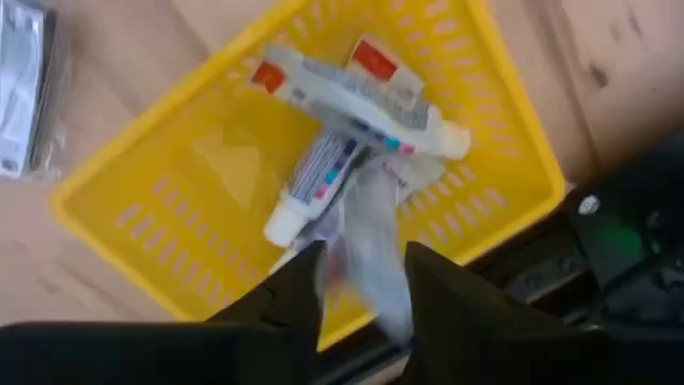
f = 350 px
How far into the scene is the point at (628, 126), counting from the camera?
18.1 cm
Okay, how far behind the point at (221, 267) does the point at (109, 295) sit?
3.6 cm
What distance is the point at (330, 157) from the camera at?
14.5 cm
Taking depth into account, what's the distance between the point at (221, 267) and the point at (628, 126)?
22.0 cm
